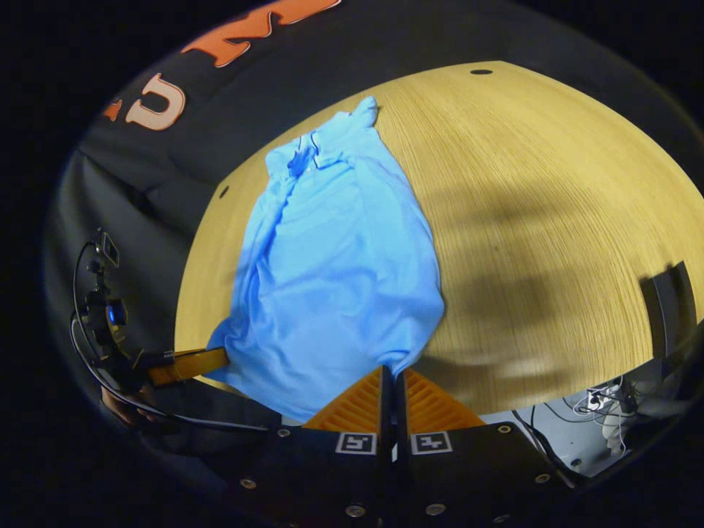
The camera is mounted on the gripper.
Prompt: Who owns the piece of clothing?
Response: Can't tell from the photo.

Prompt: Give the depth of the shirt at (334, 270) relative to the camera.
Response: 22.3 centimetres

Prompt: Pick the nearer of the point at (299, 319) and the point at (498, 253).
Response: the point at (498, 253)

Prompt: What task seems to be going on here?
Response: Two grippers seem to be handling a garment on a table, perhaps to fold or straighten it.

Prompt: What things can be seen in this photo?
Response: A blue garment, a wooden table, two grippers, cables, black cloth and large letters.

